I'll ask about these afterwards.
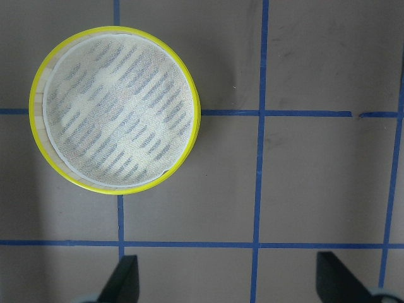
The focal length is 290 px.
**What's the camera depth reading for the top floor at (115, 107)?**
The distance from the camera to the top floor at (115, 107) is 0.408 m.

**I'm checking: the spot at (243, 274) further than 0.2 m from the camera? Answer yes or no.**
yes

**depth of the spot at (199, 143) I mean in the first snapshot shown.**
From the look of it, the spot at (199, 143) is 0.503 m from the camera.

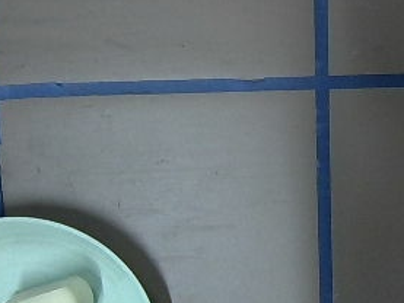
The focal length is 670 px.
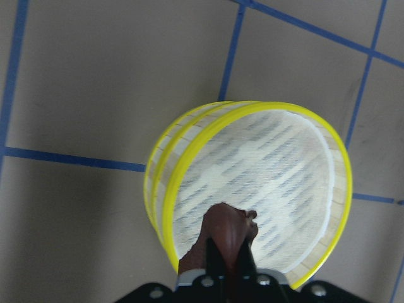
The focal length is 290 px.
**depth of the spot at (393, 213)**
The spot at (393, 213) is at a depth of 0.561 m.

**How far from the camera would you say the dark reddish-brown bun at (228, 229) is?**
The camera is separated from the dark reddish-brown bun at (228, 229) by 0.142 m.

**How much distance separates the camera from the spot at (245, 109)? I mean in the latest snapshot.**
The scene depth at the spot at (245, 109) is 0.274 m.

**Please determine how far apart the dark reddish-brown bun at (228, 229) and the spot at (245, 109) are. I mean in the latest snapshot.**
The segment joining the dark reddish-brown bun at (228, 229) and the spot at (245, 109) has a length of 0.155 m.

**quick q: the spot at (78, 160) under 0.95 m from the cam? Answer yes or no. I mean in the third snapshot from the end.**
yes

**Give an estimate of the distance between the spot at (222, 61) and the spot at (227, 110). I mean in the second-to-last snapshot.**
The actual distance between the spot at (222, 61) and the spot at (227, 110) is close to 0.035 m.

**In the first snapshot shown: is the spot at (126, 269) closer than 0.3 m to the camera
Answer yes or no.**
yes

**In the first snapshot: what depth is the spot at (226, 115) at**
The spot at (226, 115) has a depth from the camera of 0.496 m.

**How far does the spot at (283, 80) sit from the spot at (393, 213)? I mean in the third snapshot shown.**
The straight-line distance between the spot at (393, 213) and the spot at (283, 80) is 0.362 m.

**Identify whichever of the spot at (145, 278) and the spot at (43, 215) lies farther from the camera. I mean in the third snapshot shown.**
Checking the spot at (145, 278) against the spot at (43, 215), the farther from the camera turns out to be the spot at (145, 278).

